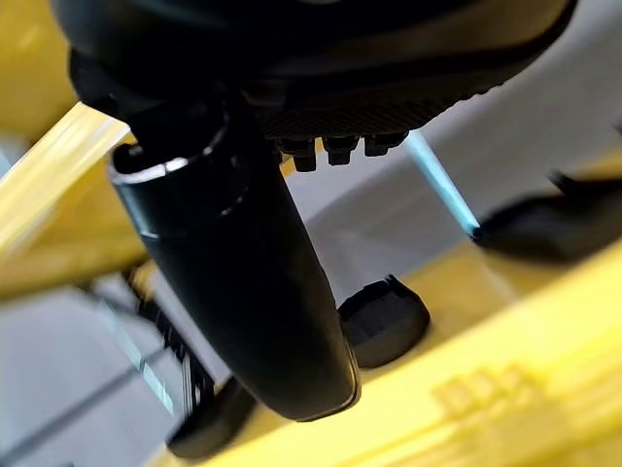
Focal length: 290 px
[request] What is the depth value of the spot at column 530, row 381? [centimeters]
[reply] 21
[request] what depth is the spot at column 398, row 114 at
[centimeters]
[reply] 7
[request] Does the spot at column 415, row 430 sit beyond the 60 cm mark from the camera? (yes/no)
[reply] No
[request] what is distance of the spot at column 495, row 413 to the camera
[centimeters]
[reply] 21
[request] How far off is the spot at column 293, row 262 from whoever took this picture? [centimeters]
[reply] 7
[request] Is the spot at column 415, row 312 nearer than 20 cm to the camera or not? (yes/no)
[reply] No
